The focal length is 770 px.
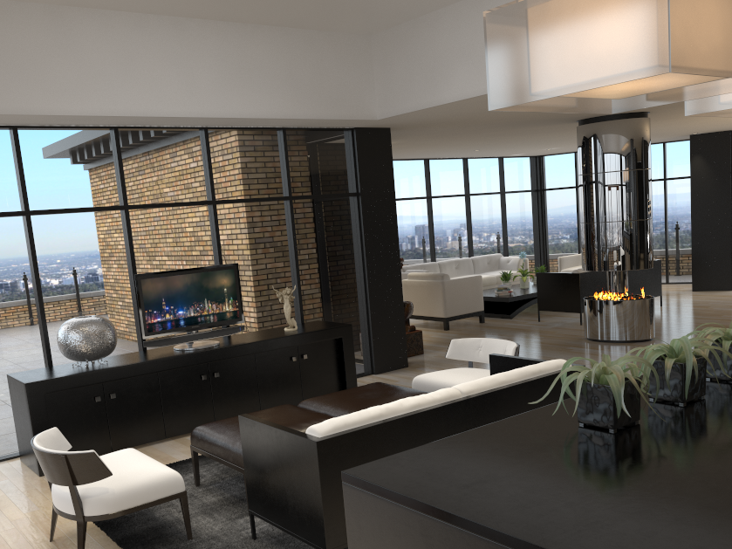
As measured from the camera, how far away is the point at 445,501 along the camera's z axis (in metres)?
1.89

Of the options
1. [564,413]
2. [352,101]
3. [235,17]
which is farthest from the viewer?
[352,101]

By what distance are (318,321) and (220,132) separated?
2.11m

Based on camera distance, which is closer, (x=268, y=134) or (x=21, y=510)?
(x=21, y=510)

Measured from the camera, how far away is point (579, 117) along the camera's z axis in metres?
9.19

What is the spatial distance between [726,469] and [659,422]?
46 cm

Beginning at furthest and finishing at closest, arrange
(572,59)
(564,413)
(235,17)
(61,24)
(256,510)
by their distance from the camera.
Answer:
1. (235,17)
2. (61,24)
3. (256,510)
4. (564,413)
5. (572,59)

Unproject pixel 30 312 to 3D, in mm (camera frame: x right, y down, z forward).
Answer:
(-2848, 332, 6634)

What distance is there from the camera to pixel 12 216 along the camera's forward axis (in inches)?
256

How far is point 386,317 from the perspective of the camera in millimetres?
8772

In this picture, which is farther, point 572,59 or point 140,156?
point 140,156

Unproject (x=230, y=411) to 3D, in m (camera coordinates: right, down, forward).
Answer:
(-1.23, 1.25, 6.96)

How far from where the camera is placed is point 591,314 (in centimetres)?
959

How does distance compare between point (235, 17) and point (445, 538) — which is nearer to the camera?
point (445, 538)

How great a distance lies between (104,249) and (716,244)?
10574 mm

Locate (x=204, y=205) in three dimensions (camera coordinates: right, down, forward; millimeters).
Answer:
(-1554, -656, 7568)

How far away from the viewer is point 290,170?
813 cm

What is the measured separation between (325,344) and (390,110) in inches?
94.6

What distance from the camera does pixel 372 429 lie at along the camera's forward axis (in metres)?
3.83

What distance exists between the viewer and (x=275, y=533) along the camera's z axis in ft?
14.4

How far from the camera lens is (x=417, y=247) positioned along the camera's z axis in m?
14.3

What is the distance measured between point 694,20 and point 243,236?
6.41 metres

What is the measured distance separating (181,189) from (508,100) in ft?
19.0
